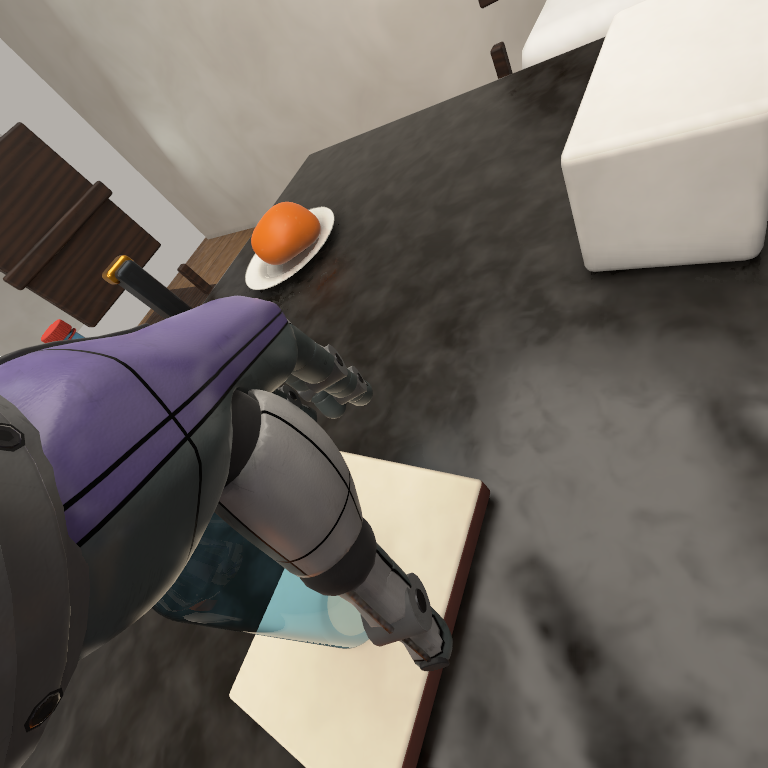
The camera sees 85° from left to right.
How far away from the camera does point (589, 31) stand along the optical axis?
33.50 inches

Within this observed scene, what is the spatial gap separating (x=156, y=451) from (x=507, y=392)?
0.354 meters

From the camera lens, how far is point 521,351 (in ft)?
1.312

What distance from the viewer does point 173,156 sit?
3.000 metres

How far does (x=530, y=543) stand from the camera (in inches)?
11.97

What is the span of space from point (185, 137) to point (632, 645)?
11.292 ft

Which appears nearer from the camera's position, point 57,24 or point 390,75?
point 390,75

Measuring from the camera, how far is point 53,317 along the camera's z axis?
428.0 cm

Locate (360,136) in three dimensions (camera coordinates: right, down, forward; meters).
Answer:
(-0.054, -0.566, 0.949)

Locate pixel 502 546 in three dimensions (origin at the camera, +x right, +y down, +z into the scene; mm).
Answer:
(89, 123, 313)

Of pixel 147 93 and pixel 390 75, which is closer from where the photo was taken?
pixel 390 75

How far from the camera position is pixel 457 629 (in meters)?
0.298

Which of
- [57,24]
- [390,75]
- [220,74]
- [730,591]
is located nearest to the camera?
[730,591]

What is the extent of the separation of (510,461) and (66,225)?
4.918 ft

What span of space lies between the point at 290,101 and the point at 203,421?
2.660 meters

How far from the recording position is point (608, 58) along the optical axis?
0.358 meters

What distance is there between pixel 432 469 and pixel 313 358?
24.9 cm

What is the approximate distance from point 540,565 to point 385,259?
46.0cm

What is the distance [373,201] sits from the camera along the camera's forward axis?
737 mm

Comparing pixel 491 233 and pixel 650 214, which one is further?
pixel 491 233

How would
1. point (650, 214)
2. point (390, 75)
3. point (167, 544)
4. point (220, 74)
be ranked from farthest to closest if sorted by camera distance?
point (220, 74) > point (390, 75) > point (650, 214) > point (167, 544)

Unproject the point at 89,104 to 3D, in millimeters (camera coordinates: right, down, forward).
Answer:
(-2044, -1940, 2880)

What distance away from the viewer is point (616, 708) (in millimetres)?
235
